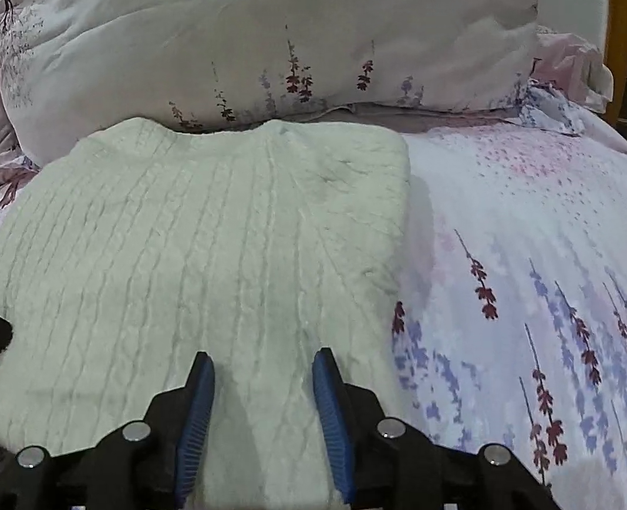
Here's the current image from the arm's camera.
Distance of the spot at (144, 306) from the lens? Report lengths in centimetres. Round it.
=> 13 centimetres
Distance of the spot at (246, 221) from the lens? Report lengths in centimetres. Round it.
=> 16 centimetres
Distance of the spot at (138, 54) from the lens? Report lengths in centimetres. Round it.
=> 22 centimetres
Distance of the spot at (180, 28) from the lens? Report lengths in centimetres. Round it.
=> 21 centimetres
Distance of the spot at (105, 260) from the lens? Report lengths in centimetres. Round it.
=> 15 centimetres
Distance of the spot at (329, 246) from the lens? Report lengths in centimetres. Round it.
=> 15 centimetres
